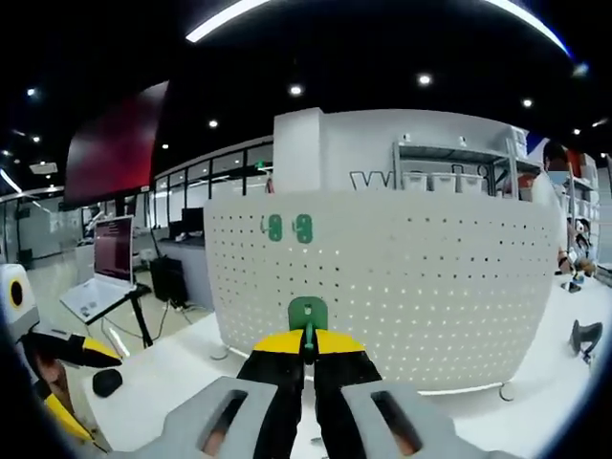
Q: How much distance separates the camera from the spot at (188, 168)?
Options: 698 centimetres | 445 centimetres
A: 445 centimetres
Q: Guess how far the spot at (254, 331) is from the lens.
Options: 115 centimetres | 39 centimetres | 22 centimetres | 67 centimetres
A: 39 centimetres
Q: Determine whether the spot at (170, 270) is positioned at a distance of less than 470 centimetres from the camera.
Options: Yes | No
A: Yes
Q: Does the spot at (300, 239) lie beyond 20 centimetres of the camera?
Options: Yes | No
A: Yes
Q: Which is farther out, the spot at (403, 274) or the spot at (221, 320)?
Options: the spot at (403, 274) | the spot at (221, 320)
A: the spot at (221, 320)
